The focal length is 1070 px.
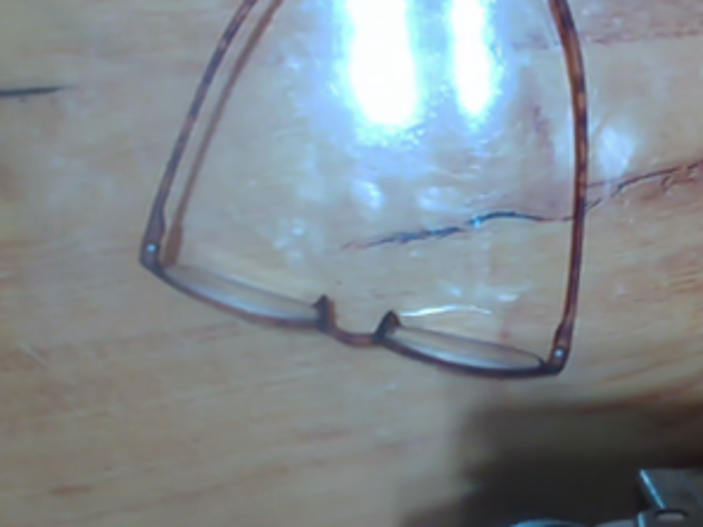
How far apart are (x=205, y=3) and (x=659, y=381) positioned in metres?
0.190

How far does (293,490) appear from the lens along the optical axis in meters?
0.355

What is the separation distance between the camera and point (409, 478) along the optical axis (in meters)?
0.351

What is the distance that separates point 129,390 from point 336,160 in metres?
0.099

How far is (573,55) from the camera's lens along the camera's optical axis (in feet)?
1.110

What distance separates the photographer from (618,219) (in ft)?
1.114

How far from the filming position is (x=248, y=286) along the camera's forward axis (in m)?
0.353

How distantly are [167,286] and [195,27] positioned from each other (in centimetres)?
8.3

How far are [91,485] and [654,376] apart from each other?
7.28 inches

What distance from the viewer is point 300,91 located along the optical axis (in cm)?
34.8

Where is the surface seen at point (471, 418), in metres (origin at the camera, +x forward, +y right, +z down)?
(0.348, 0.039, 0.051)

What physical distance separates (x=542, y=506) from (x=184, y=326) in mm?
130

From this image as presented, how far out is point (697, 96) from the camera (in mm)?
335

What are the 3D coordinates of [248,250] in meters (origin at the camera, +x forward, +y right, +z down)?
(0.353, -0.033, -0.004)

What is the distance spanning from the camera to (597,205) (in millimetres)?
340

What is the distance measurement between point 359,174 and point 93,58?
0.300ft

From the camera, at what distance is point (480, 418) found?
347mm

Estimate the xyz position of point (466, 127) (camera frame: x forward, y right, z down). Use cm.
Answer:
(34.3, 3.7, -4.4)
